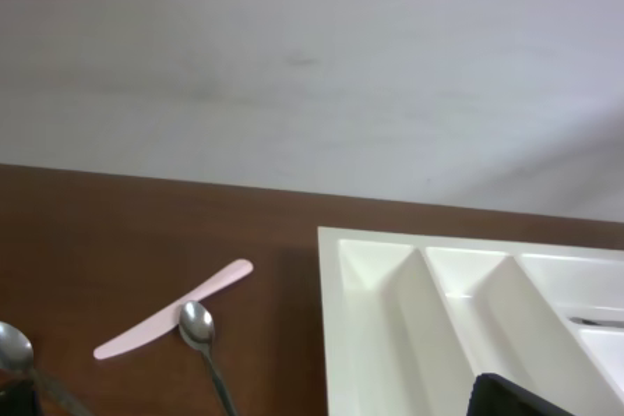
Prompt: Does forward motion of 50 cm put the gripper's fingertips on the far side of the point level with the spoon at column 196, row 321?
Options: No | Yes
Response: Yes

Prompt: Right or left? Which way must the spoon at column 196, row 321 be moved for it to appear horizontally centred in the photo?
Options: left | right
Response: right

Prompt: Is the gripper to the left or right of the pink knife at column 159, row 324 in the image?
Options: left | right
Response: right

